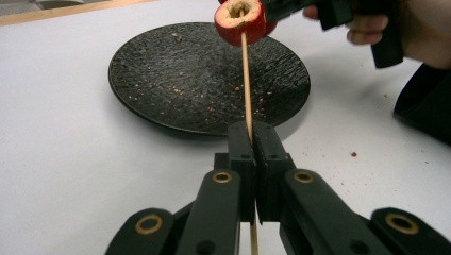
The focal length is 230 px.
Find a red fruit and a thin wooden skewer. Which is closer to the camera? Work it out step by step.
Red fruit: at (232, 23), depth ≈ 16.5 cm
Thin wooden skewer: at (249, 132), depth ≈ 10.1 cm
Depths: 10.1 < 16.5
Answer: thin wooden skewer
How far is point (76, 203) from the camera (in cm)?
15.5
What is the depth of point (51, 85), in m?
0.234
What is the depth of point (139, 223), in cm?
5.7
